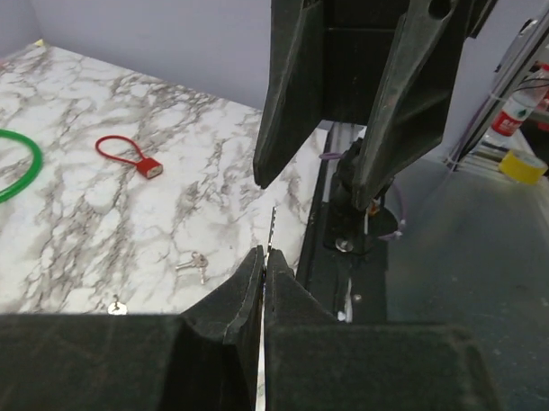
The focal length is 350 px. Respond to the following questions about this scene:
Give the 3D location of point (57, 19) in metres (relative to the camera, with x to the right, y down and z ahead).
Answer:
(-0.508, -0.435, 0.835)

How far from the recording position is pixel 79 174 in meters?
0.587

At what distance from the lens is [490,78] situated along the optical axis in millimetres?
734

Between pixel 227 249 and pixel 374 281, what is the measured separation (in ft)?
0.780

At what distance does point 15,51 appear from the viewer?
0.806 m

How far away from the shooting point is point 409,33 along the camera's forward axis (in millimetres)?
135

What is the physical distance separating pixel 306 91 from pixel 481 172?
2.788 ft

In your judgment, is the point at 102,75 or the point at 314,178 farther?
the point at 102,75

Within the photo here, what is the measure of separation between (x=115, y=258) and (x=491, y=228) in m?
0.704

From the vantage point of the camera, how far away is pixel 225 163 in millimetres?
682

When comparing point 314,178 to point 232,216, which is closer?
point 232,216

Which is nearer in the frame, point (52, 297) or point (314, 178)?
point (52, 297)

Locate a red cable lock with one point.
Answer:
(146,165)

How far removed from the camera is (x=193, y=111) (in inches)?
30.75

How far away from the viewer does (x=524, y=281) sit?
62.5cm

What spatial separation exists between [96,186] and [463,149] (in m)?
0.789

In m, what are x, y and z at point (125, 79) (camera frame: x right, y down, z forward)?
(-0.342, -0.289, 0.817)

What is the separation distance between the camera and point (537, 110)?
1168 millimetres
